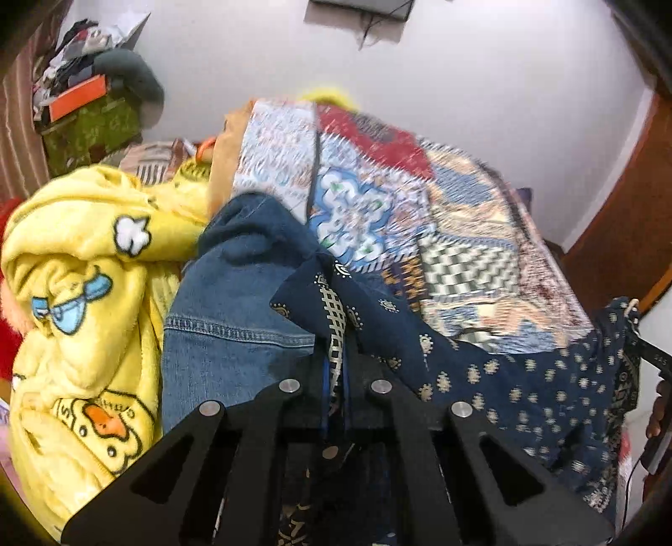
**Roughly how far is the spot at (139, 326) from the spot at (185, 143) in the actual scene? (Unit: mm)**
589

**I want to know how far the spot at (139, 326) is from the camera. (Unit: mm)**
169

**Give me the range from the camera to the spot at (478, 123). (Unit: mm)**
1011

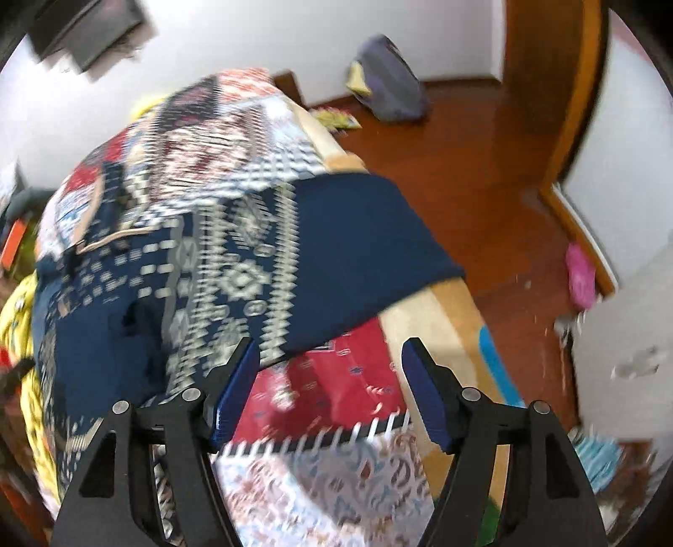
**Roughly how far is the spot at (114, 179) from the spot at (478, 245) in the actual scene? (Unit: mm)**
953

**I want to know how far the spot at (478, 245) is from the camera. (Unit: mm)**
721

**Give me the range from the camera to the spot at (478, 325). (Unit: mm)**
190

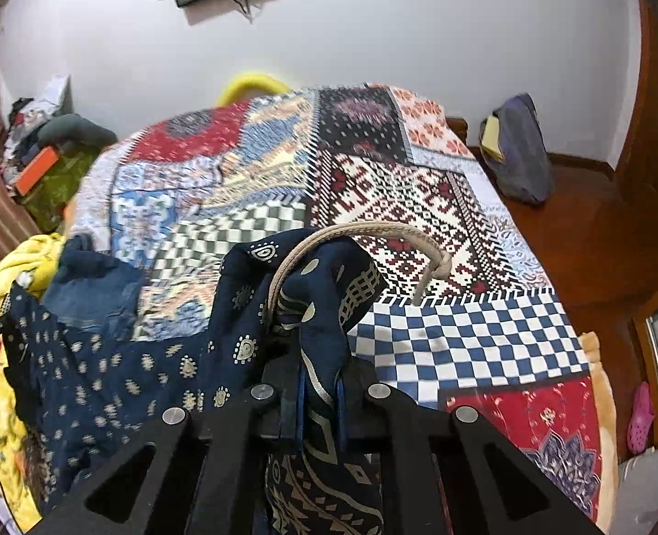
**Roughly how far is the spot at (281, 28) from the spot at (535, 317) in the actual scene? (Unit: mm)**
1207

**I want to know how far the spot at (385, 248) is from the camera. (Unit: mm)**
310

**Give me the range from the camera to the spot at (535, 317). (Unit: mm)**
213

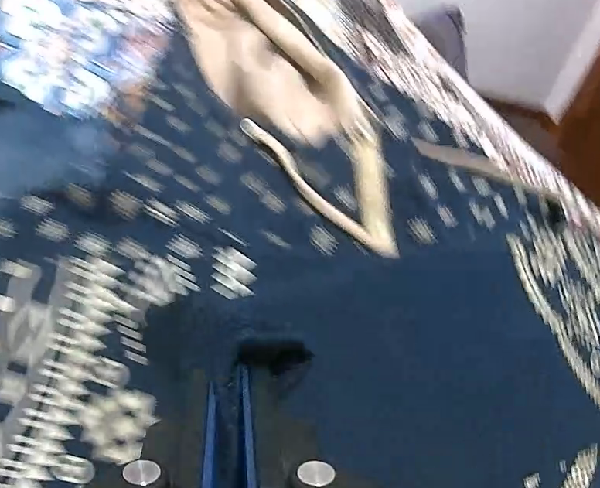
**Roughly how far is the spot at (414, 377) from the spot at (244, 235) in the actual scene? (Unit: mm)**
107

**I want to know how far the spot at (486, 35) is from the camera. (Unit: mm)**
1651

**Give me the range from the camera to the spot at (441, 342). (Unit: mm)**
222

